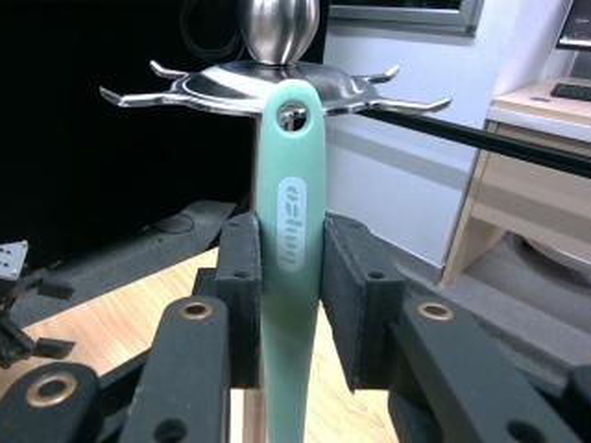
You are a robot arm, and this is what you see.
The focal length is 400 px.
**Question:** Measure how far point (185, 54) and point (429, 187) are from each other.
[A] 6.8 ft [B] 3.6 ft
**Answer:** B

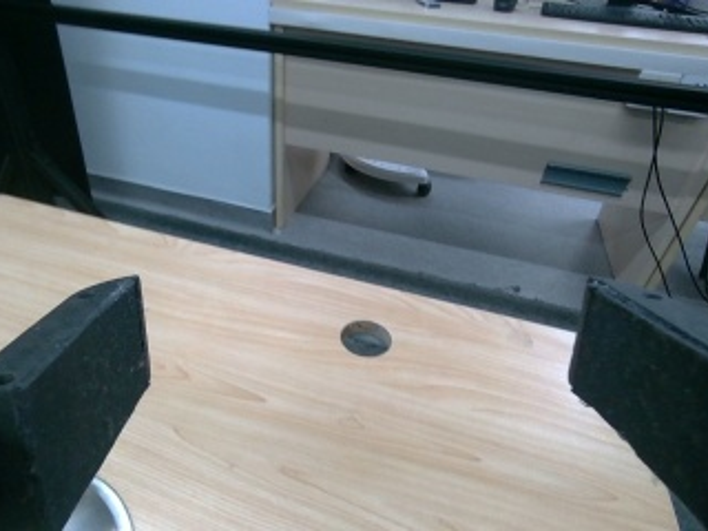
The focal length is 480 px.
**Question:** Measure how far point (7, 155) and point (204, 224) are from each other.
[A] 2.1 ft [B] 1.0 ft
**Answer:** A

